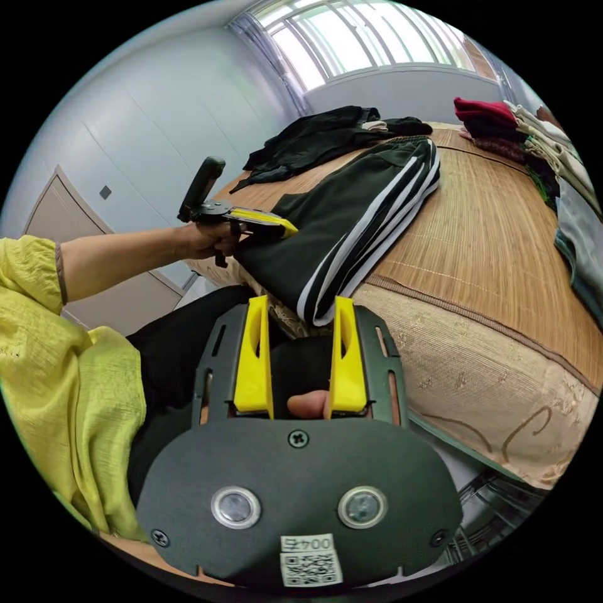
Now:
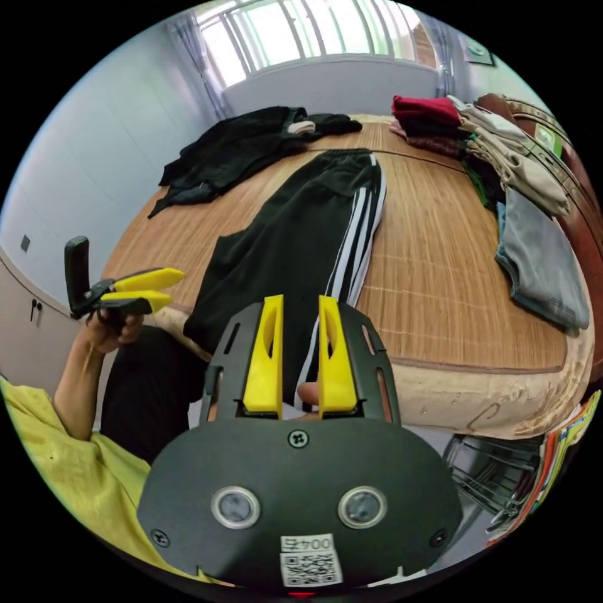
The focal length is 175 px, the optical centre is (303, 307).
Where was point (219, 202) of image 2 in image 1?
[293, 179]
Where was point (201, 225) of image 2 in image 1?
[274, 194]
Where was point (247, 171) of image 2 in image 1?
[321, 157]
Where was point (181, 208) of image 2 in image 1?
[260, 185]
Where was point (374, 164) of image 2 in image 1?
[430, 143]
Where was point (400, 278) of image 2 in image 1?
[448, 231]
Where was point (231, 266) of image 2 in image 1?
[289, 212]
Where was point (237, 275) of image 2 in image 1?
[291, 216]
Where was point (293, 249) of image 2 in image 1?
[344, 198]
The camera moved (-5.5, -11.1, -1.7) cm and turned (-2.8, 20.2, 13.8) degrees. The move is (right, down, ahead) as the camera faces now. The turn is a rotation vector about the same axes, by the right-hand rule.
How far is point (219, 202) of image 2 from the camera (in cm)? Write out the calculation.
Same point in image 1: (293, 179)
Lens distortion: too large to triangulate
Depth by eye: about 48.7 cm
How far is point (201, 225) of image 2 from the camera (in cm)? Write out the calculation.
Same point in image 1: (274, 194)
Lens distortion: too large to triangulate
Depth by eye: about 45.2 cm
